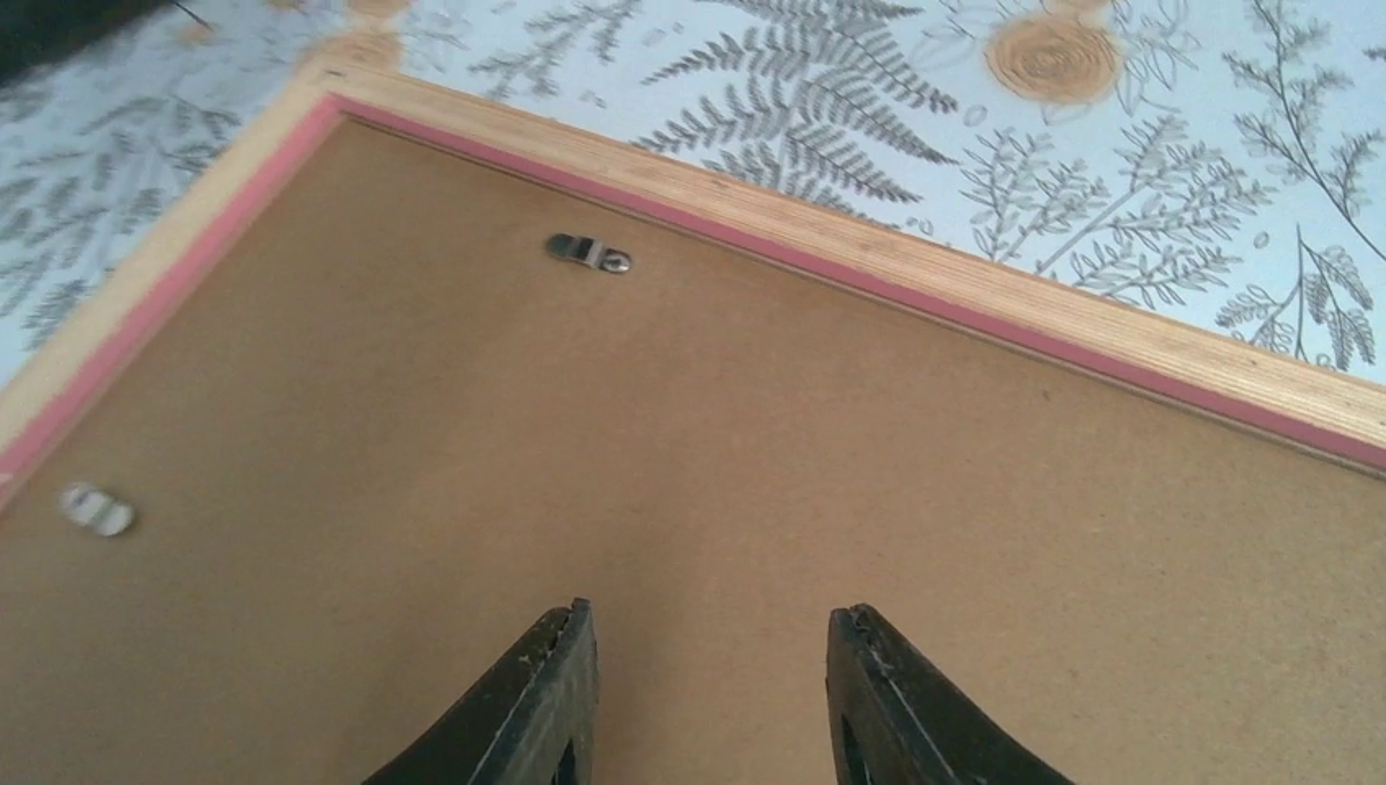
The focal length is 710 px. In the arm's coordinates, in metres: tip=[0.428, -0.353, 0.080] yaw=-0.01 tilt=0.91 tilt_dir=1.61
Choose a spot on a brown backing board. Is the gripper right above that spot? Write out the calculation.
Brown backing board: at (440, 432)
Spot straight below the gripper: (728, 681)
Offset right in the image ≈ -0.070 m
Offset up in the image ≈ 0.057 m
Image right, in the arm's axes = (cos(yaw), sin(yaw)) = (cos(-0.01), sin(-0.01)) = (1.000, -0.010)
Image up, in the arm's axes = (-sin(yaw), cos(yaw)) = (0.010, 1.000)
Move = offset right × image right + offset up × image up = -0.070 × (1.000, -0.010) + 0.057 × (0.010, 1.000) = (-0.069, 0.058) m
Target = tip + move = (0.428, -0.353) + (-0.069, 0.058) = (0.359, -0.295) m
Distance to move = √((-0.069)² + 0.058²) = 0.090 m
Lined up (within 0.02 m)? 0.090 ≥ 0.02, so no
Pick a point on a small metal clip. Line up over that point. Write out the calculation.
Small metal clip: at (574, 249)
Spot straight below the gripper: (728, 681)
Offset right in the image ≈ -0.040 m
Offset up in the image ≈ 0.109 m
Image right, in the arm's axes = (cos(yaw), sin(yaw)) = (cos(-0.01), sin(-0.01)) = (1.000, -0.010)
Image up, in the arm's axes = (-sin(yaw), cos(yaw)) = (0.010, 1.000)
Move = offset right × image right + offset up × image up = -0.040 × (1.000, -0.010) + 0.109 × (0.010, 1.000) = (-0.039, 0.109) m
Target = tip + move = (0.428, -0.353) + (-0.039, 0.109) = (0.389, -0.244) m
Distance to move = √((-0.039)² + 0.109²) = 0.116 m
Lined up before the move (within 0.02 m)? 0.116 ≥ 0.02, so no
